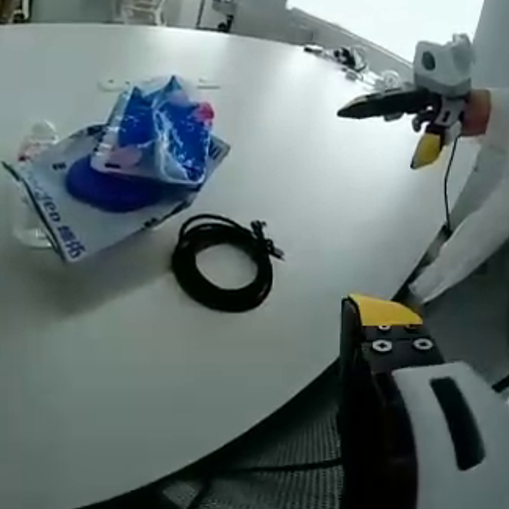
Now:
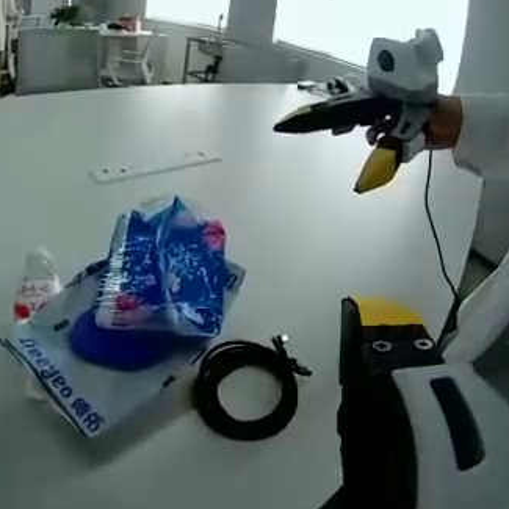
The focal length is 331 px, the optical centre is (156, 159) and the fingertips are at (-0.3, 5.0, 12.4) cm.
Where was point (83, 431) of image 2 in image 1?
[64, 256]
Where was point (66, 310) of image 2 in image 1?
[65, 155]
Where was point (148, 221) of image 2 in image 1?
[145, 97]
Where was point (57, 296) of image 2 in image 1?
[58, 144]
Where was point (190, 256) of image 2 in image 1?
[180, 127]
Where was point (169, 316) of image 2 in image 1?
[156, 163]
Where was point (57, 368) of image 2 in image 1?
[49, 195]
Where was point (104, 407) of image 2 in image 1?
[86, 239]
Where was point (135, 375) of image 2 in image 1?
[119, 215]
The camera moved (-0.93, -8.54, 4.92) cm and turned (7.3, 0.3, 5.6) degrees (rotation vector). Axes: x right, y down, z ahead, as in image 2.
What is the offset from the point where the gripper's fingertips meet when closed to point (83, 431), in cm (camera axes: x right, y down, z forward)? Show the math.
Same point in image 1: (64, 256)
Lens distortion: too large to triangulate
Estimated depth ≈ 17.0 cm
Right of the camera ≈ -5.2 cm
Down from the camera ≈ 19.2 cm
Offset = (right, down, depth) − fingertips = (-5.2, 19.2, 17.0) − (-0.3, 5.0, 12.4) = (-4.9, 14.2, 4.6) cm
Would the fingertips close on that exact spot? no
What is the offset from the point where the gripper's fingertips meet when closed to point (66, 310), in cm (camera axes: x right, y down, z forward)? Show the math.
Same point in image 1: (65, 155)
Lens distortion: too large to triangulate
Estimated depth ≈ 25.4 cm
Right of the camera ≈ -7.7 cm
Down from the camera ≈ 12.9 cm
Offset = (right, down, depth) − fingertips = (-7.7, 12.9, 25.4) − (-0.3, 5.0, 12.4) = (-7.4, 7.9, 13.0) cm
Would the fingertips close on that exact spot? no
